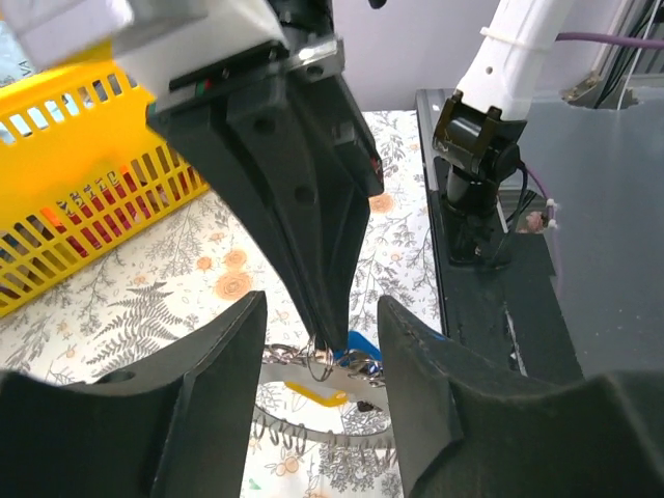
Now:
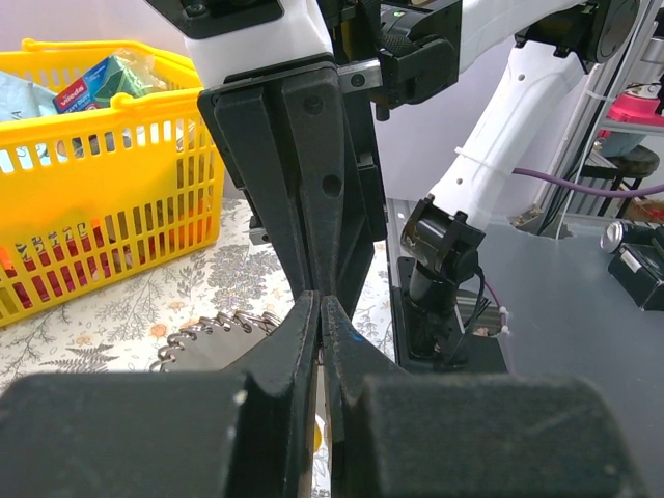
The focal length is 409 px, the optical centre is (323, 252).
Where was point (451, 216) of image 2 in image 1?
[484, 113]
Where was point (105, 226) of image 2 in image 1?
[133, 171]
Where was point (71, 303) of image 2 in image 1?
[122, 246]
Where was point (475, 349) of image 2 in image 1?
[519, 248]
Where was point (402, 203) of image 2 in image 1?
[436, 93]
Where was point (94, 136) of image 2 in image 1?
[98, 81]
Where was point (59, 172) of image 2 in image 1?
[75, 126]
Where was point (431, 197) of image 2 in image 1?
[459, 94]
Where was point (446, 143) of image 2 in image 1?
[483, 13]
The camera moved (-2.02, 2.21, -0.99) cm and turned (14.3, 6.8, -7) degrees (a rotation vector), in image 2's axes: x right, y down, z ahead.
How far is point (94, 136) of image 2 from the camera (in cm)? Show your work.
Match in image 1: (98, 81)
Lens distortion: small
With the camera's turn undone = (98, 81) rotated by (-14.3, -6.8, 7) degrees = (68, 156)
Disparity in x = 68 - 94 = -26 px
Pixels from centre = 68 - 323 = -255 px
Depth = (focal length * move right - pixels from centre * move ahead) / disparity = (409 * (-2.02) - (-255) * (-0.99)) / (-26) = (-826.18 - 252.45) / (-26) = -1078.63 / (-26) = 41.5 cm
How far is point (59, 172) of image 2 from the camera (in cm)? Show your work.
Match in image 1: (75, 126)
Lens distortion: small
With the camera's turn undone = (75, 126) rotated by (-14.3, -6.8, 7) degrees = (32, 194)
Disparity in x = 32 - 59 = -27 px
Pixels from centre = 32 - 323 = -291 px
Depth = (focal length * move right - pixels from centre * move ahead) / disparity = (409 * (-2.02) - (-291) * (-0.99)) / (-27) = (-826.18 - 288.09) / (-27) = -1114.27 / (-27) = 41.3 cm
